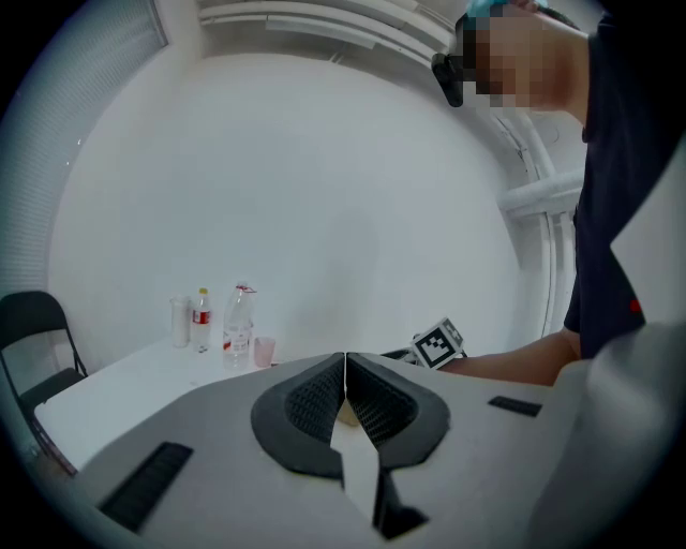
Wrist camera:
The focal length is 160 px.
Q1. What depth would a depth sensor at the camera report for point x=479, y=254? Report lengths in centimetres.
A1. ~93.7 centimeters.

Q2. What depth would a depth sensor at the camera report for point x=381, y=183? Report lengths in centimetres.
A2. ~71.8 centimeters.

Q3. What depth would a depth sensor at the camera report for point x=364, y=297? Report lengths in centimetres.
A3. ~68.5 centimeters.

